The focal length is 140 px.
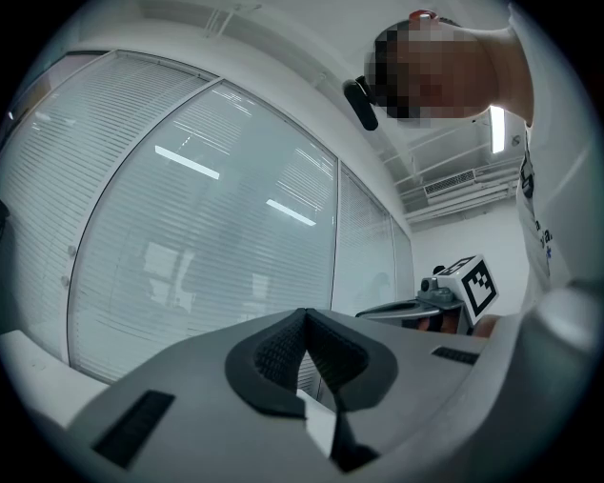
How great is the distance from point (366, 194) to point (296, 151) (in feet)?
2.667

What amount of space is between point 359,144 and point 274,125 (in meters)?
1.284

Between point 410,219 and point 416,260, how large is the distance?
72.1 centimetres

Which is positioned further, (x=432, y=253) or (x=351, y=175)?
(x=432, y=253)

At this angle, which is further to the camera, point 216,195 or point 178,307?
point 216,195

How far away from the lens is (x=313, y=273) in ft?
2.255

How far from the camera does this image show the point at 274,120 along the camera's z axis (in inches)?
28.70

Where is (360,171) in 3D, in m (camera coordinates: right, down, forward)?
(0.581, -0.702, 1.286)

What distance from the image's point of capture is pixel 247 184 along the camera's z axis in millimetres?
562

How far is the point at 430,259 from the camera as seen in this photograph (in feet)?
6.262

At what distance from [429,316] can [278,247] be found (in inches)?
21.32

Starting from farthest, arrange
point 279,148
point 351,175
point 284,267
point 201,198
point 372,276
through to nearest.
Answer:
point 351,175 → point 372,276 → point 279,148 → point 284,267 → point 201,198

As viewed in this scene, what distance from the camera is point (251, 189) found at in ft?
1.866

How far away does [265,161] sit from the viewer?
635 millimetres

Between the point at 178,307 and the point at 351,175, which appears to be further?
the point at 351,175

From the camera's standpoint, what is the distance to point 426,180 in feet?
6.469

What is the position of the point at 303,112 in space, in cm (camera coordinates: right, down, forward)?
(0.9, -102.2, 91.4)

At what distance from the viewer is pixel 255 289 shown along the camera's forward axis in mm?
513

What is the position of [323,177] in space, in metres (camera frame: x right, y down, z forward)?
(0.140, -0.418, 0.888)

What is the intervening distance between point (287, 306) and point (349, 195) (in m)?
0.890

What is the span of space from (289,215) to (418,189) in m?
2.648

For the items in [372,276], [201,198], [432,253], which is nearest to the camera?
[201,198]

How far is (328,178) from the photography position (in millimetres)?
919
